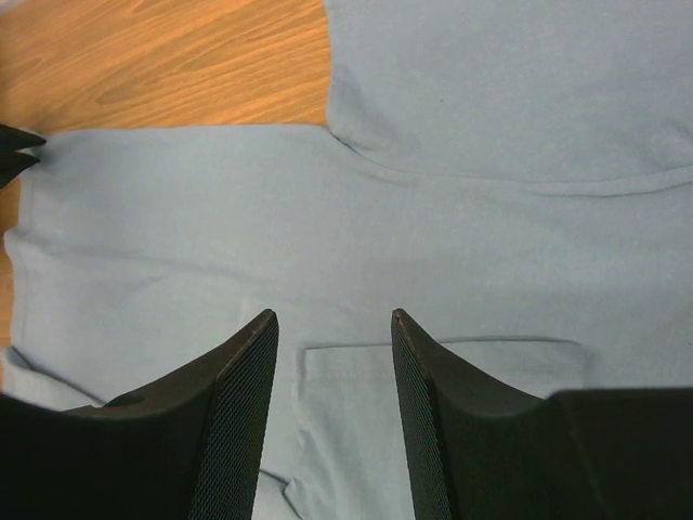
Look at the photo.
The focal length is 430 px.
Input: Moving forward 7 cm along where it's aimed, does the hand stay short of the cloth @ (155, 238)?
Output: Yes.
Input: Left/right offset of the cloth @ (155, 238) with respect to the end effector (cm)?
Output: left by 16.7
